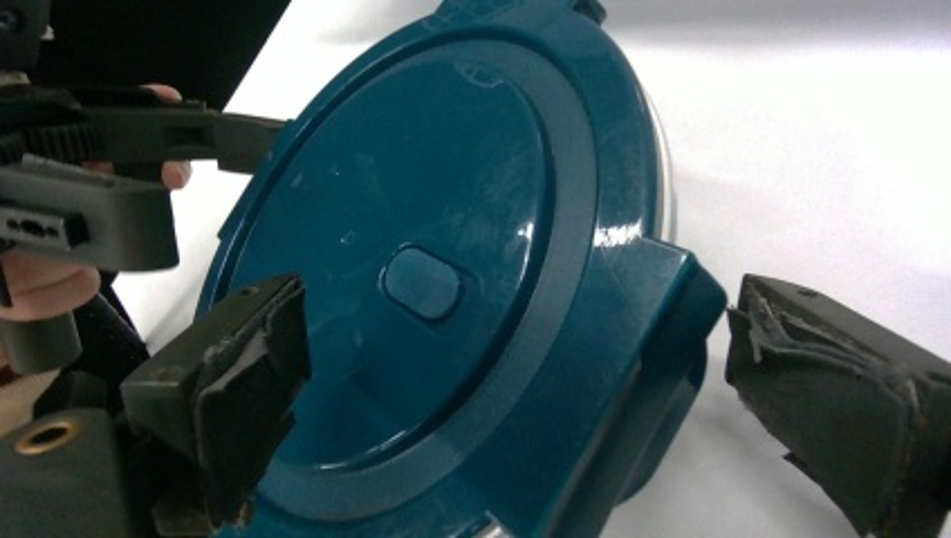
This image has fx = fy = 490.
what depth is the small oval button at
Round it.
Answer:
4 inches
